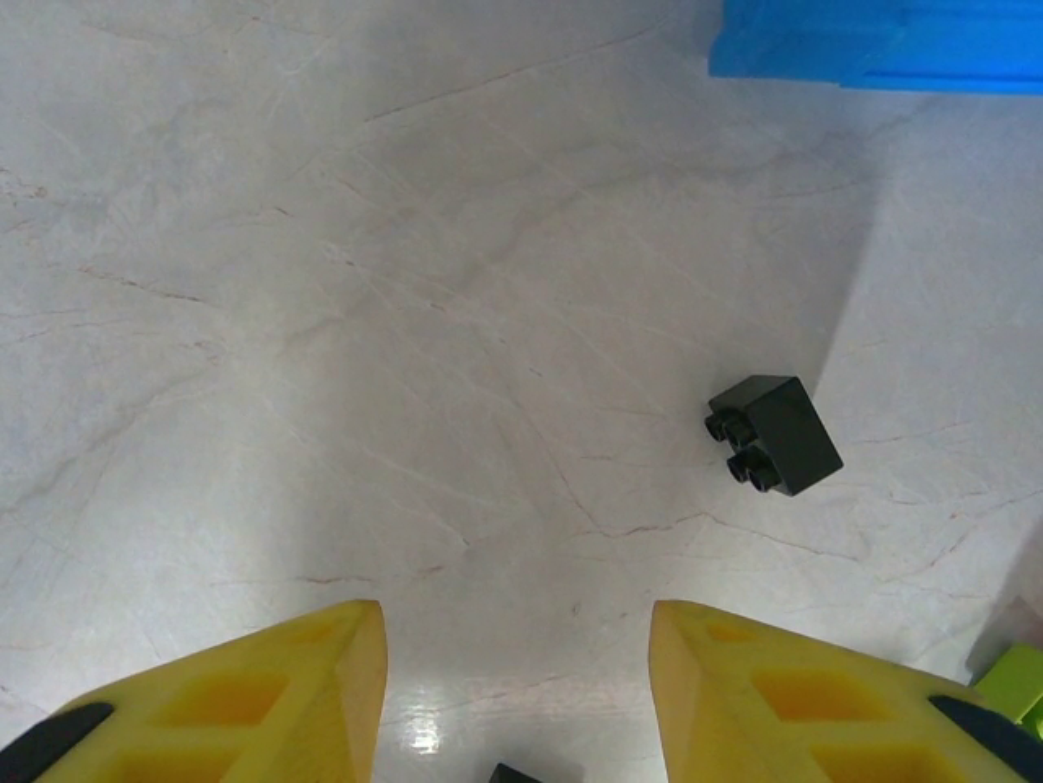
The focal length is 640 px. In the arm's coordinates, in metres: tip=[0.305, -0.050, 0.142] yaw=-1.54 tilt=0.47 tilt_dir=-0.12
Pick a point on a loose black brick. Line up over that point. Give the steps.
Loose black brick: at (776, 434)
Where the gripper would land: (486, 499)
Error right in the picture ~ 0.085 m
Error up in the picture ~ 0.023 m
Picture right, in the arm's axes = (cos(yaw), sin(yaw)) = (cos(-1.54), sin(-1.54)) = (0.031, -1.000)
Picture up, in the arm's axes = (-sin(yaw), cos(yaw)) = (1.000, 0.031)
Move = error right * picture right + error up * picture up = 0.085 * (0.031, -1.000) + 0.023 * (1.000, 0.031) = (0.026, -0.084) m
New position = tip + move = (0.305, -0.050) + (0.026, -0.084) = (0.331, -0.134) m
Length of the move = sqrt(0.026**2 + (-0.084)**2) = 0.088 m
Already lined up (within 0.02 m)? 0.088 >= 0.02, so no
